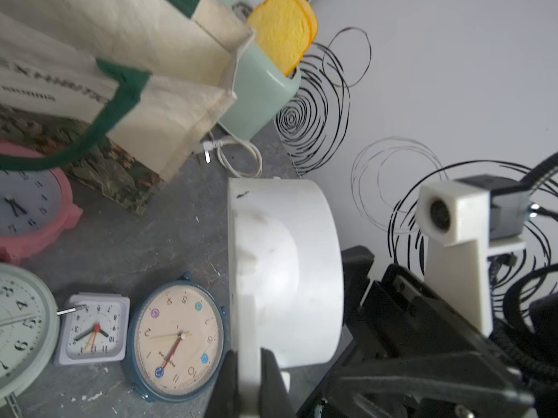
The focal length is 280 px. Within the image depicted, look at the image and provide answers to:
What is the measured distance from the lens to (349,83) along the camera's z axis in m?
0.662

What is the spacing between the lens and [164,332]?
12.24 inches

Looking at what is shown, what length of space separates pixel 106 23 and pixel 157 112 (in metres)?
0.128

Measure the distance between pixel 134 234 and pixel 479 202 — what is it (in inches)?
14.23

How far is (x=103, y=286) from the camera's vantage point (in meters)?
0.306

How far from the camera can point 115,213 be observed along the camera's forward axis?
347mm

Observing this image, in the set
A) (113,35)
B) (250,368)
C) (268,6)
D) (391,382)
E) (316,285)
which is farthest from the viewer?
(268,6)

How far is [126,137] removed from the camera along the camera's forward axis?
0.283 metres

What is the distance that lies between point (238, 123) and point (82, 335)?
0.410 m

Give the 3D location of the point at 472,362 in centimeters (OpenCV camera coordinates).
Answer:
(9.4, 7.1, 14.9)

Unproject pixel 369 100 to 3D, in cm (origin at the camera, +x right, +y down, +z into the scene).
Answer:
(19.9, -23.0, 64.4)

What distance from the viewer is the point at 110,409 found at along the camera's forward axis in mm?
271

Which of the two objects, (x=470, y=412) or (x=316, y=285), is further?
(x=470, y=412)

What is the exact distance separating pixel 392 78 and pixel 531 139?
0.844ft

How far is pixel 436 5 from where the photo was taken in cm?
55.1

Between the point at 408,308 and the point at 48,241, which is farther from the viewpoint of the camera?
the point at 48,241

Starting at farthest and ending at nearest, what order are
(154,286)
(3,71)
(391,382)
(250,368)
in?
(154,286) → (3,71) → (391,382) → (250,368)

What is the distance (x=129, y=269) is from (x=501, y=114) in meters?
0.645

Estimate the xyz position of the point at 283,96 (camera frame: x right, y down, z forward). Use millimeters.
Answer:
(5, -189, 497)

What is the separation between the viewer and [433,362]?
0.149 m

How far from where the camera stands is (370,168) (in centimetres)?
66.6

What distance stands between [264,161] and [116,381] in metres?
0.466

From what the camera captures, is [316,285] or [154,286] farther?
[154,286]
